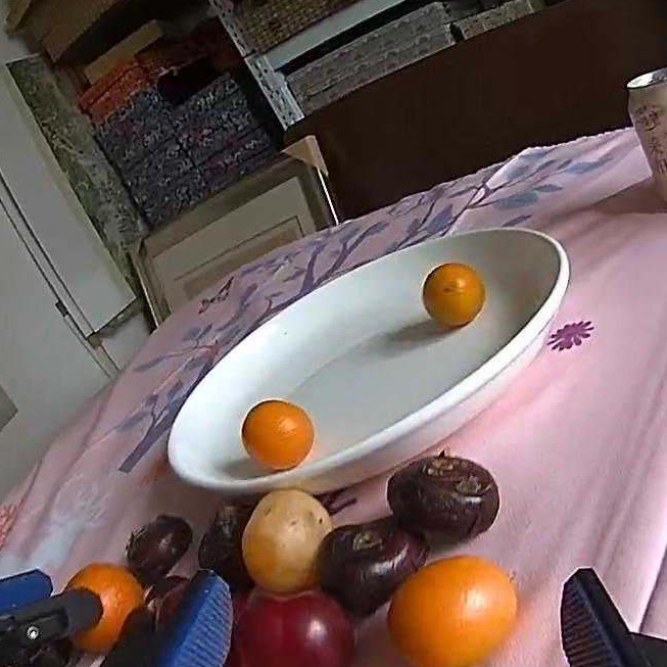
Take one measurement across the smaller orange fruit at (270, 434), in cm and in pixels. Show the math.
Actual size ≈ 3.6 cm
Endpoints: (242, 434), (313, 434)
Size in pixels = 313 - 242 = 71 px
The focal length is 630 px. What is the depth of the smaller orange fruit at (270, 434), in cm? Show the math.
Distance = focal length × actual size / size in pixels = 630 × 3.6 / 71 = 31.9 cm
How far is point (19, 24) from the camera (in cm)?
128.9
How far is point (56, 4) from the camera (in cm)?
125.6
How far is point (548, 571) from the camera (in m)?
0.206
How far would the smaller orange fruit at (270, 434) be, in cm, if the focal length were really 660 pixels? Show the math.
Distance = focal length × actual size / size in pixels = 660 × 3.6 / 71 = 33.5 cm
